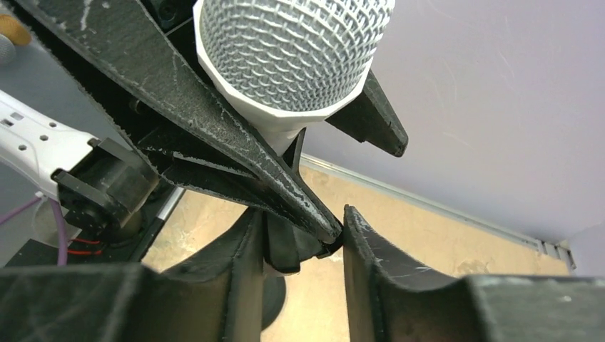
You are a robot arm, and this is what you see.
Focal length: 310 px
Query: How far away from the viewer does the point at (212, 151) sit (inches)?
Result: About 4in
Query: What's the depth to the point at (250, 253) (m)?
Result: About 0.10m
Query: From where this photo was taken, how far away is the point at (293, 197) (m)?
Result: About 0.10m
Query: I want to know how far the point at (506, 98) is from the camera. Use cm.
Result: About 46cm
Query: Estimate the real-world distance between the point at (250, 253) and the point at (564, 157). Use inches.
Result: About 24in
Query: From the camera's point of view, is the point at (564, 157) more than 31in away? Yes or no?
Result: No
